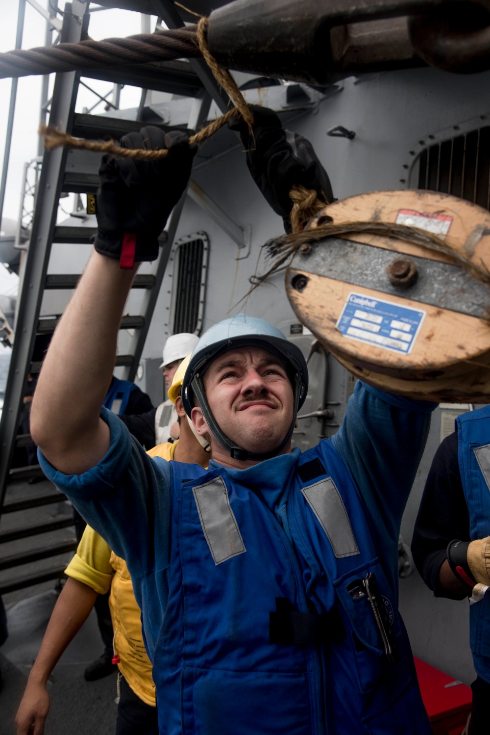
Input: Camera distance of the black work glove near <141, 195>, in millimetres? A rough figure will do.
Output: 1019 mm
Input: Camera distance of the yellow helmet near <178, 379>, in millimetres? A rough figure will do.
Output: 2112 mm
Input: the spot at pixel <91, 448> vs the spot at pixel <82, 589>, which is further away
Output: the spot at pixel <82, 589>
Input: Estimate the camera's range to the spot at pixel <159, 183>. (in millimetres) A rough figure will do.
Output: 1008 mm
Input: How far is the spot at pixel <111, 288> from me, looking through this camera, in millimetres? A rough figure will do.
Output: 1033 mm
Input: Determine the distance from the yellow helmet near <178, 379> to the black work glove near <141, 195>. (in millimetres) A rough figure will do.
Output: 1127 mm
